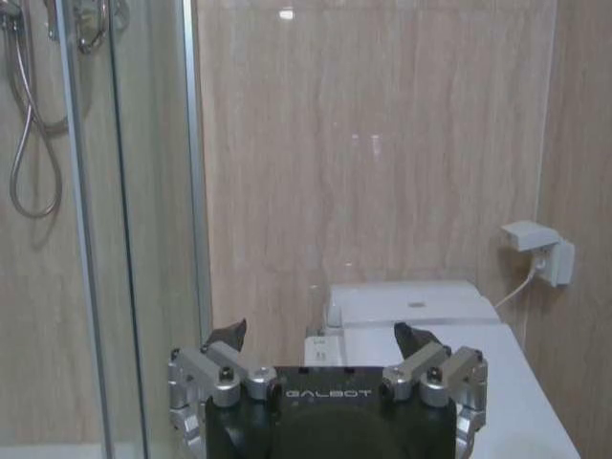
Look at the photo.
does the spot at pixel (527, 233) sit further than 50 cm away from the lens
Yes
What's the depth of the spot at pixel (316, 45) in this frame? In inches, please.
36.4 in
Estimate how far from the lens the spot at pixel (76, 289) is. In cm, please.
100.7 cm
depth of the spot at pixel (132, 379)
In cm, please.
63.0 cm
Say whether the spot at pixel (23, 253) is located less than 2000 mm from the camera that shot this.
Yes
